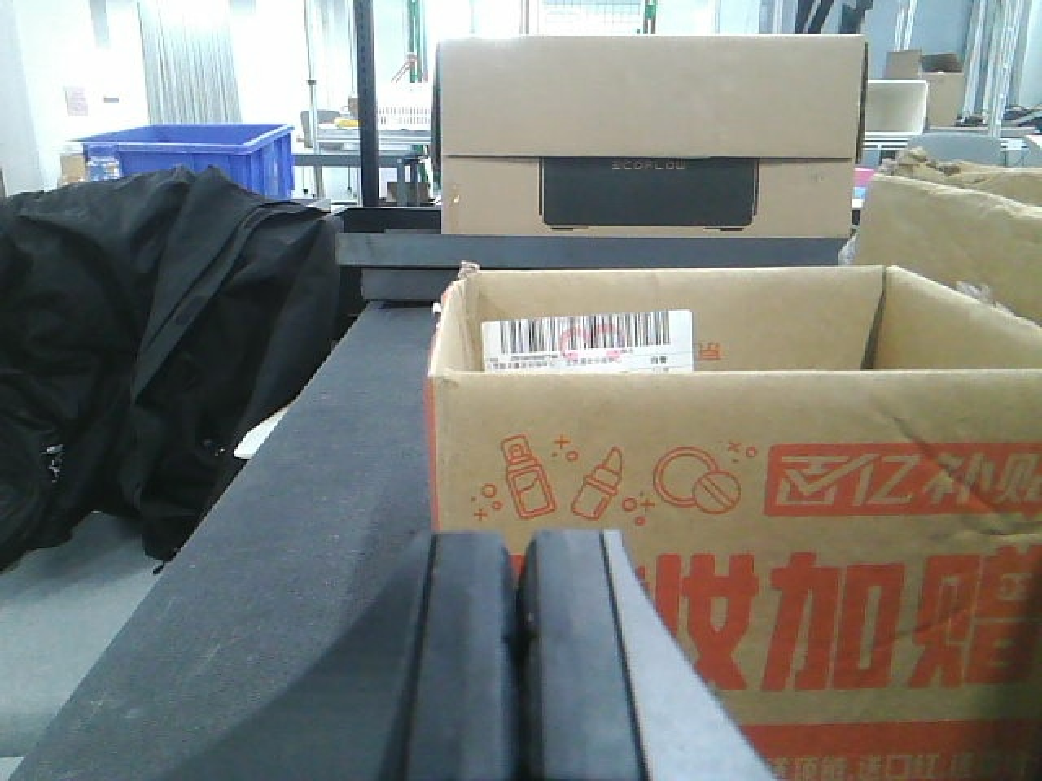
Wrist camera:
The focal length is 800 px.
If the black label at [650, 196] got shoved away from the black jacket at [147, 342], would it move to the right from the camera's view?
yes
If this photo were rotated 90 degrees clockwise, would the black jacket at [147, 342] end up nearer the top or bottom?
top
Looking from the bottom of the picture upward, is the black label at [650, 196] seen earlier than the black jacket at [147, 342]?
no
